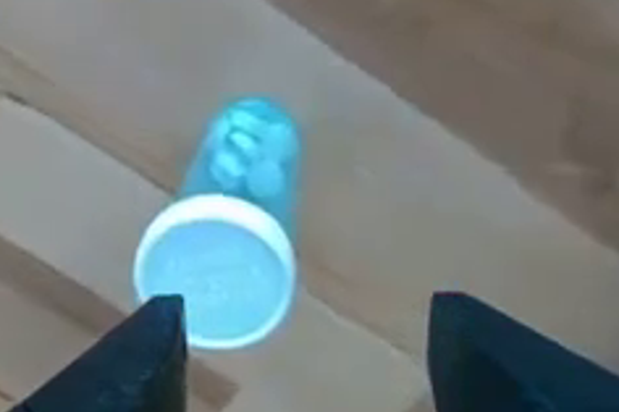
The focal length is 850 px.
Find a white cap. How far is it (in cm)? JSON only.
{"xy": [213, 255], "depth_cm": 13.8}
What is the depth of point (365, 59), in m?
0.183
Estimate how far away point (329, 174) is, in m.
0.195
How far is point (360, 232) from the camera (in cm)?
20.0
